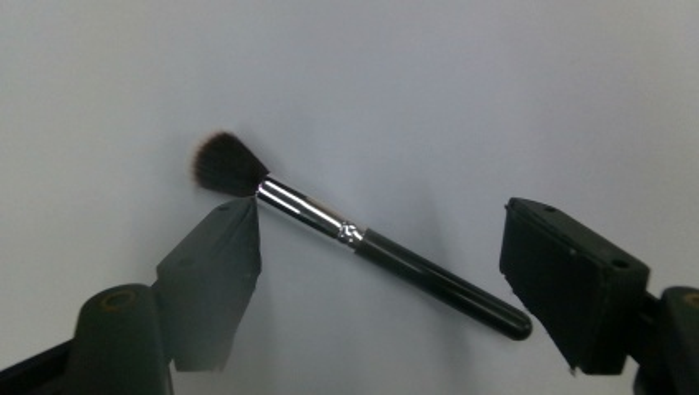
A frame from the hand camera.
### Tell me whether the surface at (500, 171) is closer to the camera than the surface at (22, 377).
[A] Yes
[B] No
[B]

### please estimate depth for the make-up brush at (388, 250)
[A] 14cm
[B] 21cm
[A]

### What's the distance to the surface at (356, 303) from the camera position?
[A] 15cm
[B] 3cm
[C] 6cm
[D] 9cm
[A]

